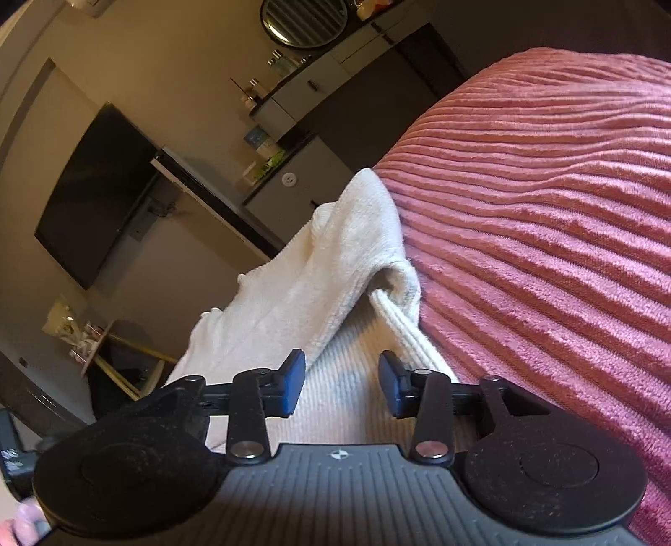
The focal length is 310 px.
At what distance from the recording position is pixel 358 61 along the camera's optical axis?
3.106ft

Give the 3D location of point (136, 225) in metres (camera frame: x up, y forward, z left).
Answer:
(0.334, 1.448, 1.150)

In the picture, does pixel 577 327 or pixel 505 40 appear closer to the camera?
pixel 577 327

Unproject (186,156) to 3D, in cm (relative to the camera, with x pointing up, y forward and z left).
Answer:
(63.7, 131.4, 77.1)

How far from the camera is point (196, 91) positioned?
117.4cm

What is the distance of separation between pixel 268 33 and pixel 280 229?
946 millimetres

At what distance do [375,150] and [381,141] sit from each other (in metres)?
0.061

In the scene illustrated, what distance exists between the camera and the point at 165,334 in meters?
1.759

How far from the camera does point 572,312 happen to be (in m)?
0.088

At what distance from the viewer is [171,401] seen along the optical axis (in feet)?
0.245

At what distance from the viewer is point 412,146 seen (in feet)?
0.821

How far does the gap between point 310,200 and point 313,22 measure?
912 millimetres

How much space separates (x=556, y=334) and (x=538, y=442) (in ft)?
0.174

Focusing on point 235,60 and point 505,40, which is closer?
point 505,40

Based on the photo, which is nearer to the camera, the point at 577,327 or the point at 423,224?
the point at 577,327

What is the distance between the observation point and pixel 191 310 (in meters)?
1.731

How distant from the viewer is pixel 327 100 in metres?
1.324

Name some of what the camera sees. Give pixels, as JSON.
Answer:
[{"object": "bedspread", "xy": [544, 209]}]
